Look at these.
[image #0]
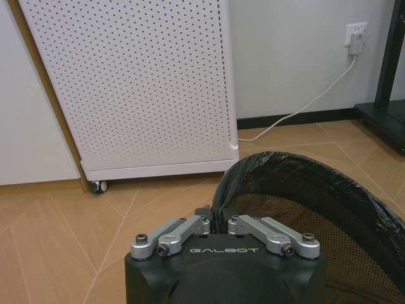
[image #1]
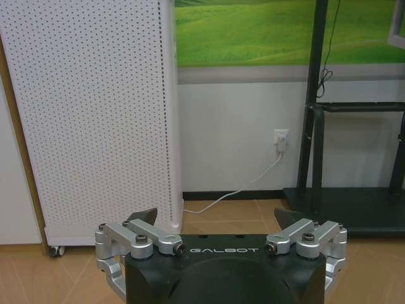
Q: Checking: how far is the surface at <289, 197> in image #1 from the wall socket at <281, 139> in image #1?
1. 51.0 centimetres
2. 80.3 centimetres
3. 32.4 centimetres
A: 3
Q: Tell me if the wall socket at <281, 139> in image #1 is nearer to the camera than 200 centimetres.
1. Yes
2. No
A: 1
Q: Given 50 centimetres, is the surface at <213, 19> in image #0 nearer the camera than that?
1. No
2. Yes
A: 1
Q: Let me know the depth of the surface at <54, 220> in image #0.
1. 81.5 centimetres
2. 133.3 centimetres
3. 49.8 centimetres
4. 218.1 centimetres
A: 1
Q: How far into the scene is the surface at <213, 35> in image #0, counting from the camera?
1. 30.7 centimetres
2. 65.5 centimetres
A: 2
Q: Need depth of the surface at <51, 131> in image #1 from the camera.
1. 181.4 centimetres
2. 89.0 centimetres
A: 2
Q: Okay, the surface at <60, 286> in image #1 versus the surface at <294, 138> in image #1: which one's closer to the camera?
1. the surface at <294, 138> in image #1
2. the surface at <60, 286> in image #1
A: 2
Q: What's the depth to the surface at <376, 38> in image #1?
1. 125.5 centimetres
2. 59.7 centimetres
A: 1
